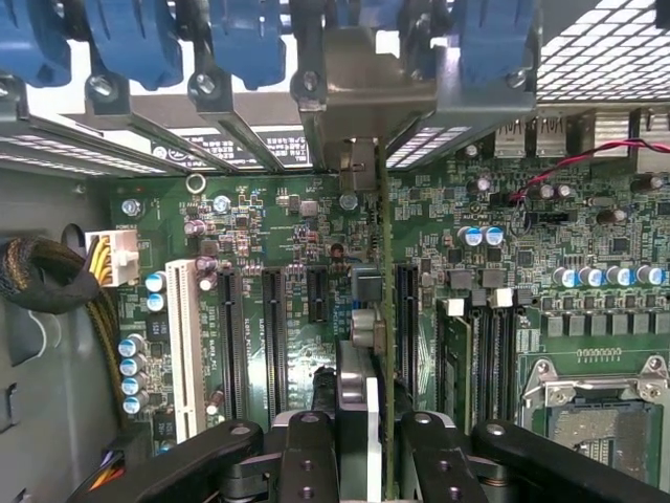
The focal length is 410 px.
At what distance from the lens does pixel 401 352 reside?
193mm

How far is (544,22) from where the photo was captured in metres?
0.086

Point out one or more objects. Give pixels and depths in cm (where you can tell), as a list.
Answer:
- green motherboard [273,230]: 19.1 cm
- CPU socket [596,419]: 20.0 cm
- gpu [360,392]

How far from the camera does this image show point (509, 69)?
7.6 cm

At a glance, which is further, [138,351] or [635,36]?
[138,351]

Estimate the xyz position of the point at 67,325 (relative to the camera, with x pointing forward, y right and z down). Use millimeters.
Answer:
(167, -109, 28)

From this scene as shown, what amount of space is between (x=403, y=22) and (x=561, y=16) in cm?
3.6

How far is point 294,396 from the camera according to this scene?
197 millimetres

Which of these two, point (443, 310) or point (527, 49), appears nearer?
point (527, 49)

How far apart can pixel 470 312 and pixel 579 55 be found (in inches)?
4.26

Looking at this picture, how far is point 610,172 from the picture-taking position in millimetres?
178

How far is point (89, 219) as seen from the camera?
0.184 metres

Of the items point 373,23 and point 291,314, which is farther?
point 291,314

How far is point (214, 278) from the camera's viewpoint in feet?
0.615

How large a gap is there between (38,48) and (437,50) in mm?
70

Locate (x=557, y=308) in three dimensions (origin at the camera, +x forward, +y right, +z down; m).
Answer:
(0.196, 0.107, 0.025)

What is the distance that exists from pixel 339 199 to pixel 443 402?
10.9 centimetres

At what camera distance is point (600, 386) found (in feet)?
0.629
